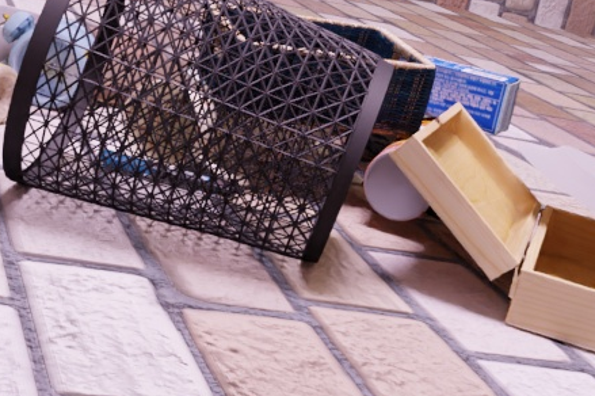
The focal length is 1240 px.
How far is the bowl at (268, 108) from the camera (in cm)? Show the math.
Edge pixels: (199, 120), (350, 122)
True size across the view: about 15.2 cm
Apparent size = sqrt((350 - 199)^2 + (122 - 120)^2) = 151 px
Distance = focal length * true size / apparent size = 1240 * 15.2 / 151 = 124.8 cm
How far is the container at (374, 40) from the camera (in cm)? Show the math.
Edge pixels: (319, 17), (397, 138)
True size across the view: about 13.4 cm
Apparent size = sqrt((397 - 319)^2 + (138 - 17)^2) = 144 px
Distance = focal length * true size / apparent size = 1240 * 13.4 / 144 = 115.4 cm
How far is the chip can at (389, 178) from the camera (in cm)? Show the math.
Edge pixels: (389, 144), (417, 218)
True size across the view: about 7.5 cm
Apparent size = sqrt((417 - 389)^2 + (218 - 144)^2) = 79 px
Distance = focal length * true size / apparent size = 1240 * 7.5 / 79 = 117.7 cm
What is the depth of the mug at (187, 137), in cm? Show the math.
Edge pixels: (125, 101), (238, 188)
True size across the view: about 13.1 cm
Apparent size = sqrt((238 - 125)^2 + (188 - 101)^2) = 143 px
Distance = focal length * true size / apparent size = 1240 * 13.1 / 143 = 113.6 cm
